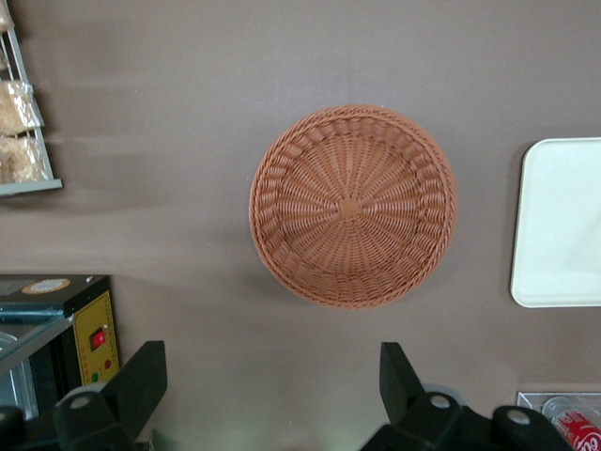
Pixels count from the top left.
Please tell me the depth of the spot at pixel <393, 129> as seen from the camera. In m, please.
0.496
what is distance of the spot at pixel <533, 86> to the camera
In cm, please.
52.4
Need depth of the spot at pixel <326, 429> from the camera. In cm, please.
65.6
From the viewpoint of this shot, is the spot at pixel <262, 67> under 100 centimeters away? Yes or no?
yes
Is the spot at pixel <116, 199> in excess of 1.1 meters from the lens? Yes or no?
no
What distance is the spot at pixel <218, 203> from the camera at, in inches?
22.5
